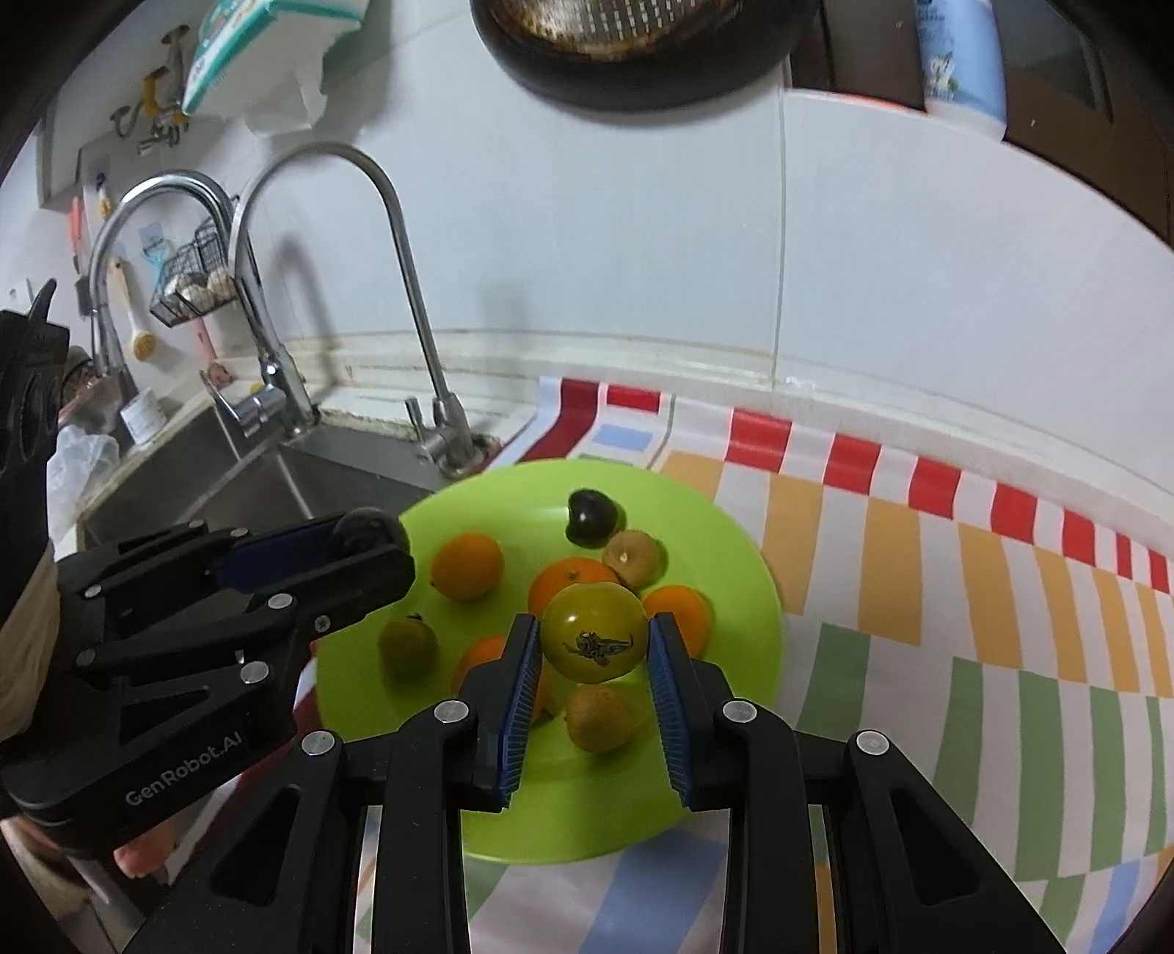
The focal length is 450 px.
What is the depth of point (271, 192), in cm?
35.0
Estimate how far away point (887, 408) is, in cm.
25.8
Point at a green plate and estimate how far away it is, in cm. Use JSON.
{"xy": [577, 806], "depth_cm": 13.5}
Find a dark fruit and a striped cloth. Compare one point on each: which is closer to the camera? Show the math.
Dark fruit: pixel (596, 514), depth ≈ 23.0 cm
Striped cloth: pixel (963, 617), depth ≈ 18.0 cm
Compare the depths: 18.0 < 23.0
Answer: striped cloth
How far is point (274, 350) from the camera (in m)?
0.39
